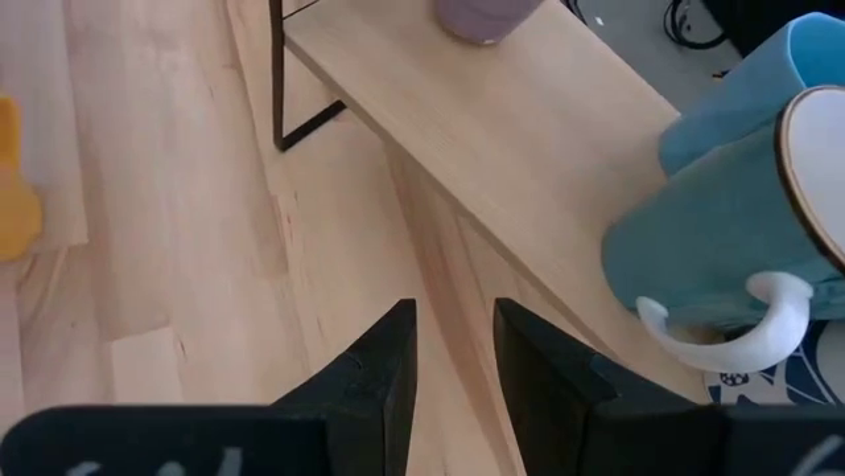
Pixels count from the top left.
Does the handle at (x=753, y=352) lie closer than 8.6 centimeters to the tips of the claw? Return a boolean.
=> false
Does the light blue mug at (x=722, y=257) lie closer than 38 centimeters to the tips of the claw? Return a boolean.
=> true
